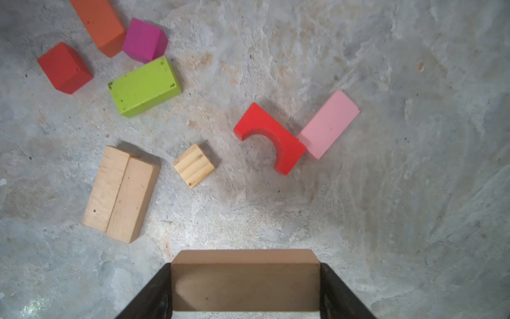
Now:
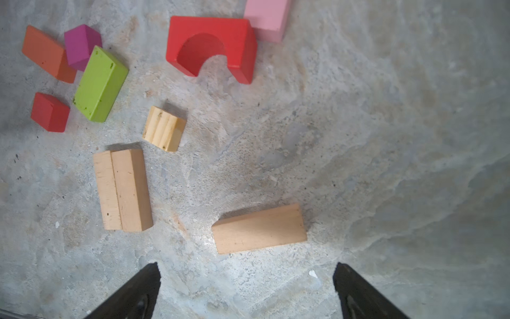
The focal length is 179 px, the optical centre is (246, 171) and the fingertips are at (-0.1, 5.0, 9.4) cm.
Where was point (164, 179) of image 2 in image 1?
[170, 203]
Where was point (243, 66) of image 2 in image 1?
[288, 172]
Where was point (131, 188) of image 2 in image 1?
[136, 200]
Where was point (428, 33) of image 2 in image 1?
[388, 211]
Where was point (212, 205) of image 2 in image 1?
[206, 246]
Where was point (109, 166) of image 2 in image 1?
[121, 168]
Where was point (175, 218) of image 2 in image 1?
[165, 242]
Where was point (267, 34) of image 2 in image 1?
[310, 155]
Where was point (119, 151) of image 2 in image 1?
[139, 159]
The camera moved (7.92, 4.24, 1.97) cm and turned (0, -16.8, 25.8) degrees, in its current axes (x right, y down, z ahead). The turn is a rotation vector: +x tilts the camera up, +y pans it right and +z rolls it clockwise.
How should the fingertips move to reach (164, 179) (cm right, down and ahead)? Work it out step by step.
Match in image 1: (170, 203)
Lens distortion: small
Corrected for the turn = (170, 203) rotated by (0, 16.8, -25.8) degrees = (245, 218)
Disparity in x = 245 − 164 = 81 px
Pixels from centre = 245 − 246 = -1 px
Depth = (focal length × move right − pixels from centre × move ahead) / disparity = (179 × 7.92 − (-1) × 1.97) / 81 = (1417.68 − (-1.97)) / 81 = 1419.65 / 81 = 17.5 cm
Right of the camera = (x − centre x) × depth / focal length = (164 − 246) × 17.5 / 179 = -8.0 cm
Down from the camera = (y − centre y) × depth / focal length = (179 − 171) × 17.5 / 179 = 0.8 cm
From the fingertips = (right, down, depth) − fingertips = (-8.0, 0.8, 17.5) − (-0.1, 5.0, 9.4) = (-7.9, -4.2, 8.1) cm
Is that point where the fingertips would close? no
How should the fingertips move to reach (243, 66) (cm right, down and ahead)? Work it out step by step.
Match in image 1: (288, 172)
Lens distortion: small
Corrected for the turn = (288, 172) rotated by (0, 16.8, -25.8) degrees = (343, 139)
Disparity in x = 343 − 243 = 100 px
Pixels from centre = 343 − 246 = 97 px
Depth = (focal length × move right − pixels from centre × move ahead) / disparity = (179 × 7.92 − 97 × 1.97) / 100 = (1417.68 − 191.09) / 100 = 1226.59 / 100 = 12.3 cm
Right of the camera ≈ -0.2 cm
Down from the camera ≈ -6.8 cm
From the fingertips = (right, down, depth) − fingertips = (-0.2, -6.8, 12.3) − (-0.1, 5.0, 9.4) = (-0.1, -11.8, 2.9) cm
Is that point where the fingertips would close? no
